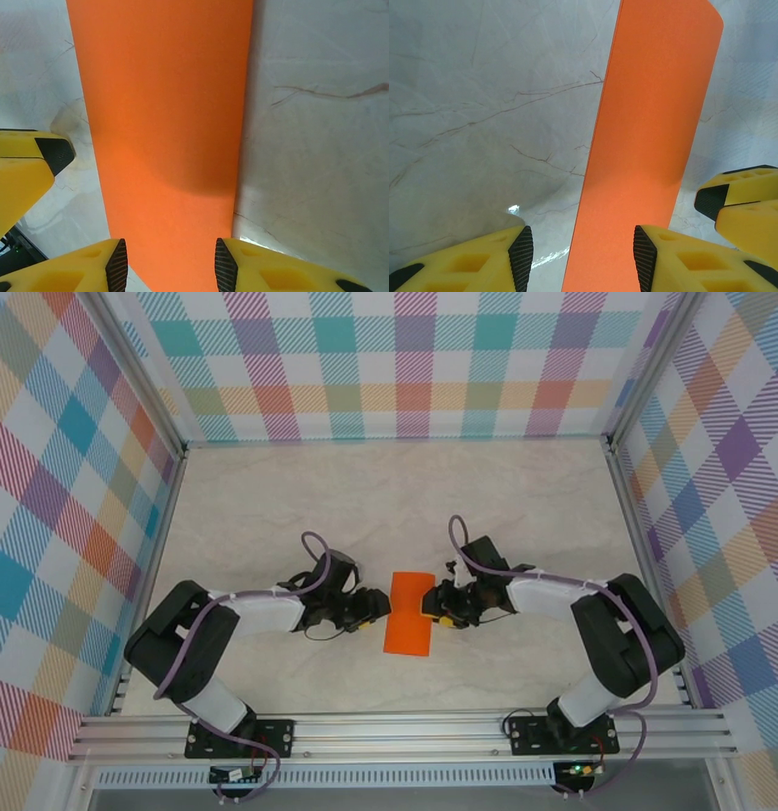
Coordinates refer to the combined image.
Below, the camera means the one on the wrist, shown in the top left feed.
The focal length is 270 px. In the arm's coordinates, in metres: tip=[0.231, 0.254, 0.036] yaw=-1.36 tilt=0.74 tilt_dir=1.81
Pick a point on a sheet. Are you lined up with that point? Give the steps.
Sheet: pixel (162, 85)
Going straight down, the gripper lands at: (213, 214)
Error right in the image ≈ -0.025 m
Error up in the image ≈ 0.048 m
Image right, in the arm's axes = (cos(yaw), sin(yaw)) = (cos(-1.36), sin(-1.36)) = (0.209, -0.978)
Image up, in the arm's axes = (-sin(yaw), cos(yaw)) = (0.978, 0.209)
Move = error right × image right + error up × image up = -0.025 × (0.209, -0.978) + 0.048 × (0.978, 0.209) = (0.042, 0.034) m
Goal = tip + move = (0.231, 0.254) + (0.042, 0.034) = (0.273, 0.288) m
Distance to move = √(0.042² + 0.034²) = 0.054 m
Lined up (within 0.02 m)? 0.054 ≥ 0.02, so no
